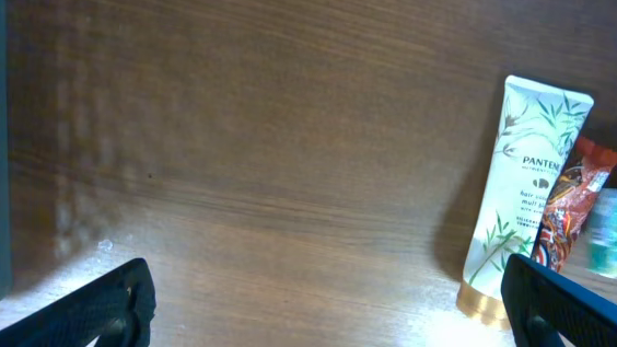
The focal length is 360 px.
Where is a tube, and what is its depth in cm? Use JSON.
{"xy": [544, 111], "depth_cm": 29.7}
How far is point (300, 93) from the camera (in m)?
0.313
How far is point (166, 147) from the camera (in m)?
0.323
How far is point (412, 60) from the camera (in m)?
0.308
